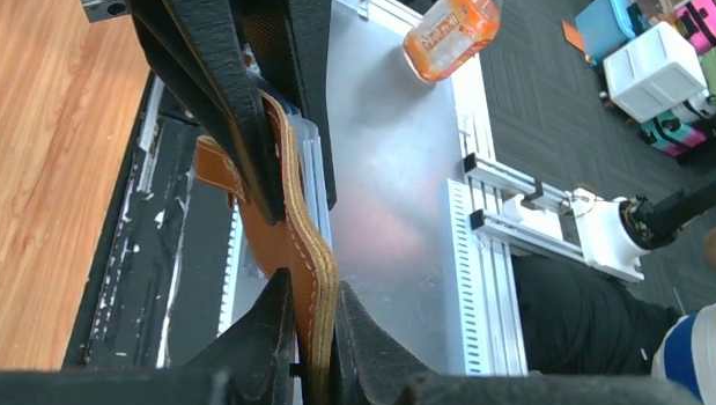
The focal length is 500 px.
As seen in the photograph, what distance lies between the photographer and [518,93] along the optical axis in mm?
2995

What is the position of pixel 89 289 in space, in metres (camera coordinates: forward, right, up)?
(0.442, -0.249, -0.081)

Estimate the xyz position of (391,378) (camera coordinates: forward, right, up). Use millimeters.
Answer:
(77, 5, -27)

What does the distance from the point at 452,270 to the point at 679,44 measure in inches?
139.02

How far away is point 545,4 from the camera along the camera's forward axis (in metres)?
3.841

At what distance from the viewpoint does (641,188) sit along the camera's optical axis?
340.9 centimetres

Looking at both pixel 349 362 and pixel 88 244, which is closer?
pixel 349 362

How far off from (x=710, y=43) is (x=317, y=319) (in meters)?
4.407

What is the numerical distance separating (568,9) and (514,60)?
4.326 feet

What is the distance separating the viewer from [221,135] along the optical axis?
160 mm

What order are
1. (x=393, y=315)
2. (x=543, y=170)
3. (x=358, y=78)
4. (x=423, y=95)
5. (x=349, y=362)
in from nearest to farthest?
(x=349, y=362), (x=393, y=315), (x=358, y=78), (x=423, y=95), (x=543, y=170)

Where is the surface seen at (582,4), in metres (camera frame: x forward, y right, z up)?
(4.308, 1.840, 1.632)

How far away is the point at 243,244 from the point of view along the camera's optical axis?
555 millimetres

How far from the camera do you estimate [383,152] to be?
2.504 ft

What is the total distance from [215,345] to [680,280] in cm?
356.9

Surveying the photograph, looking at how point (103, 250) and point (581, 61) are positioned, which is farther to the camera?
point (581, 61)

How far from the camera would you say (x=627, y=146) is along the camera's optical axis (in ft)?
11.744

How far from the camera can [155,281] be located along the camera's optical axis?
18.89 inches

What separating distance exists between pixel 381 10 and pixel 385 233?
0.447 m

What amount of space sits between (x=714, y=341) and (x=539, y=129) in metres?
2.210

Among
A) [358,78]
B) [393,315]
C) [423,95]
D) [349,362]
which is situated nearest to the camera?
[349,362]

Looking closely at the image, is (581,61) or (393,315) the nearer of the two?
(393,315)

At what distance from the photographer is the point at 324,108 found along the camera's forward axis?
0.149 m
